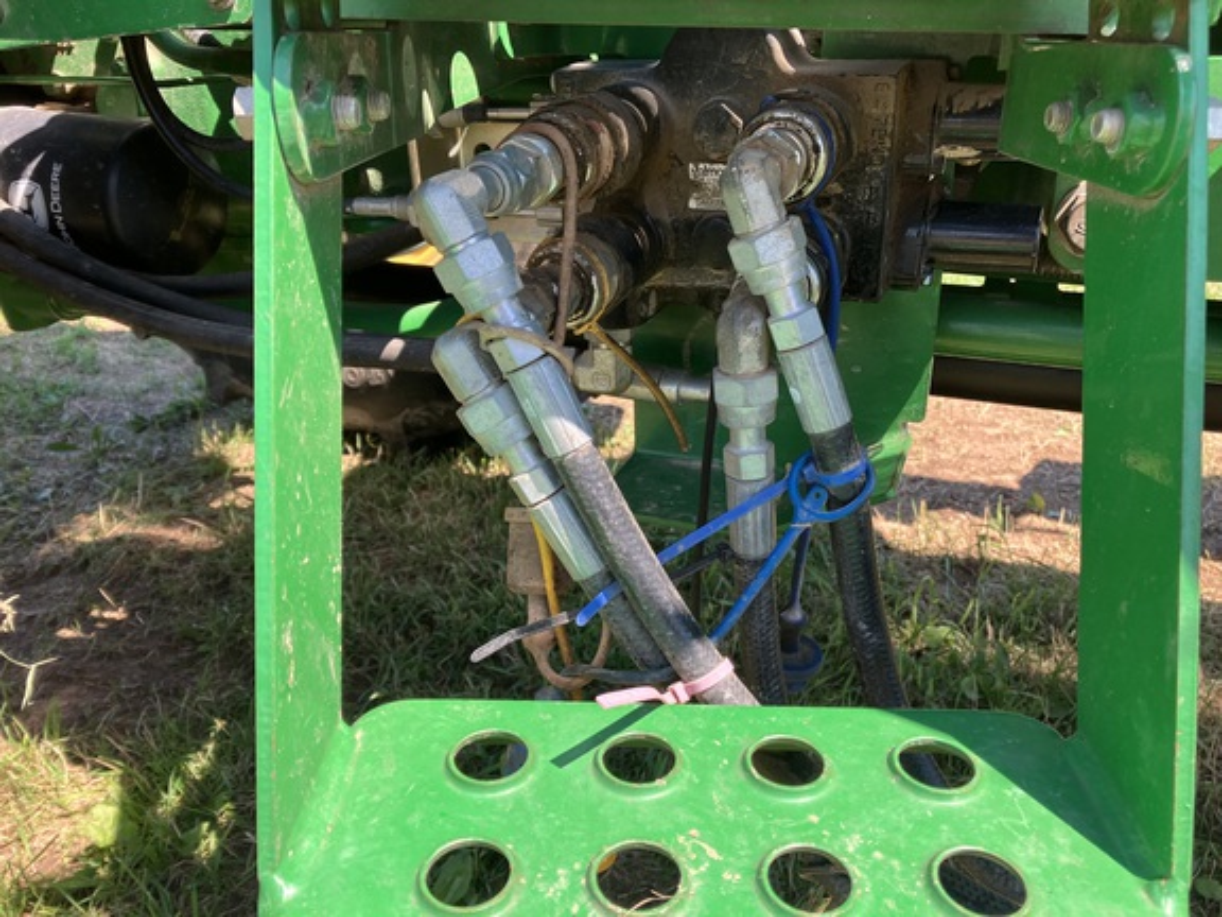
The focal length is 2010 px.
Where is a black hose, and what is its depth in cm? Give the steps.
Position in the image: (860, 574)
Edges: (832, 431), (883, 705)
Size in pixels = sqrt((883 - 832)**2 + (705 - 431)**2) = 279 px
True size ~ 14.5 cm
Depth = focal length * true size / size in pixels = 2010 * 14.5 / 279 = 104.5 cm
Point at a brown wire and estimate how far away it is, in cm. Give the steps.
Position in the image: (567, 221)
Edges: (559, 128), (563, 342)
Size in pixels = sqrt((563 - 559)**2 + (342 - 128)**2) = 214 px
True size ~ 10.1 cm
Depth = focal length * true size / size in pixels = 2010 * 10.1 / 214 = 94.9 cm
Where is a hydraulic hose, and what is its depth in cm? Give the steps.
Position in the image: (811, 359)
Edges: (760, 130), (883, 703)
Size in pixels = sqrt((883 - 760)**2 + (703 - 130)**2) = 586 px
True size ~ 27.2 cm
Depth = focal length * true size / size in pixels = 2010 * 27.2 / 586 = 93.3 cm
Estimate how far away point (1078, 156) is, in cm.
86.8
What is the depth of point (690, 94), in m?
1.04
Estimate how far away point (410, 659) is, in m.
1.37
